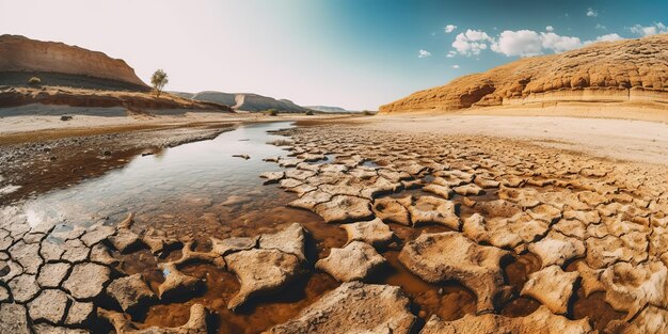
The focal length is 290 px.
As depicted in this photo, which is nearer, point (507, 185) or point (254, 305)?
point (254, 305)

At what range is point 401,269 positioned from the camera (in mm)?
2582

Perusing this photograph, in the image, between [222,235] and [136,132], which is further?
[136,132]

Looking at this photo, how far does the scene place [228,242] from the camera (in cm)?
297

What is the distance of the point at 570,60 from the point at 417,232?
114 feet

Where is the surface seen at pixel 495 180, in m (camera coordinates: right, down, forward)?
(2.88, 0.25, 5.14)

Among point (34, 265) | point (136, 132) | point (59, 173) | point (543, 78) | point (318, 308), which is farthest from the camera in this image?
point (543, 78)

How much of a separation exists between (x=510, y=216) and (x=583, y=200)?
1.23 m

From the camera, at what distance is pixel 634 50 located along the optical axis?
25469mm

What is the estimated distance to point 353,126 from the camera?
21297 millimetres

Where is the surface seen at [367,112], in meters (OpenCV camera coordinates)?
(7.24, -11.71, 62.00)

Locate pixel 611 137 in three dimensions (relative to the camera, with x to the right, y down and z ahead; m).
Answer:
(10.49, -1.13, 10.87)

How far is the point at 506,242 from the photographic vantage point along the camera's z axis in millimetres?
2885

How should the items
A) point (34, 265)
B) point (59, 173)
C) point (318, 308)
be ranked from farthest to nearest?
point (59, 173) → point (34, 265) → point (318, 308)

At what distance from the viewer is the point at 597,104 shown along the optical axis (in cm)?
2064

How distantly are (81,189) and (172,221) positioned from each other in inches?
107

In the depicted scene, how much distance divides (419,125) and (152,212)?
18.7 meters

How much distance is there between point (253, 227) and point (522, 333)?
2715mm

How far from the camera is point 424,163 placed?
22.3 ft

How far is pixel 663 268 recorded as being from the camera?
229 cm

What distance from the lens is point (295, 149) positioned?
9141mm

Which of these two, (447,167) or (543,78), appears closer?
(447,167)

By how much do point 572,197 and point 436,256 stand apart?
2.76m
